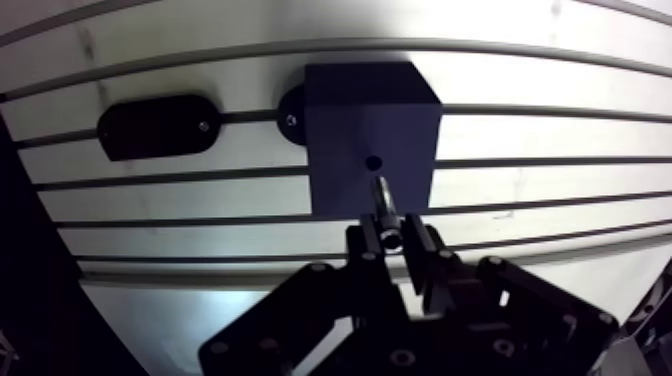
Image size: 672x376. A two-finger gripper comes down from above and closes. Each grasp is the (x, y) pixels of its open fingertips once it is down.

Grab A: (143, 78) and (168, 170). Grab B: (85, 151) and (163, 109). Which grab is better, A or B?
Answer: A

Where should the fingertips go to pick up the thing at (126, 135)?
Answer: [[150, 89], [166, 161]]

